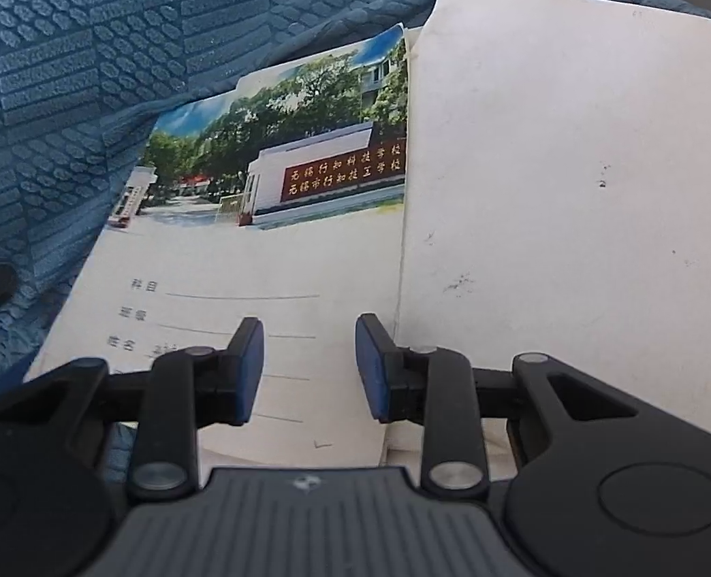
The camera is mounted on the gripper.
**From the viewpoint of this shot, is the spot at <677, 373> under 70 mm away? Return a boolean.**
False

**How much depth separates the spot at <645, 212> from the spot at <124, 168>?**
Around 141 mm

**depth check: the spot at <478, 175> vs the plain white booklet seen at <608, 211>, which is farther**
The spot at <478, 175>

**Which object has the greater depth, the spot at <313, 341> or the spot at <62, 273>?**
The spot at <62, 273>

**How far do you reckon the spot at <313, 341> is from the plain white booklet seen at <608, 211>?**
Around 115 mm

